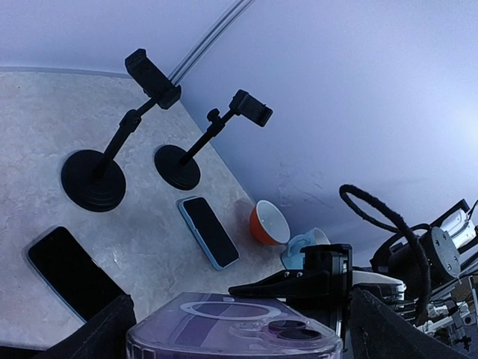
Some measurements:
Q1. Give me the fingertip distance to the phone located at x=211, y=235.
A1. 410mm

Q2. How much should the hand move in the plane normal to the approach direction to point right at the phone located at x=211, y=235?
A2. left: 53mm, down: 227mm

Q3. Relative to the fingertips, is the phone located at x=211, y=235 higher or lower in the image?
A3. higher

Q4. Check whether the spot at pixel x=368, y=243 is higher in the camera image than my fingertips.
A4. yes

